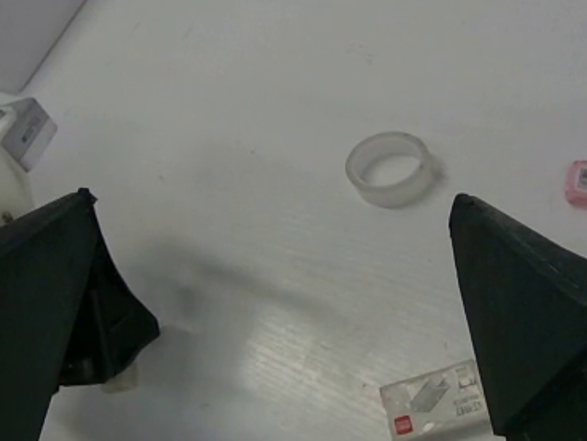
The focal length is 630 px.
Operator: how much distance between gripper fingers and the small white eraser at pixel 433,405
Robot: 8.9 in.
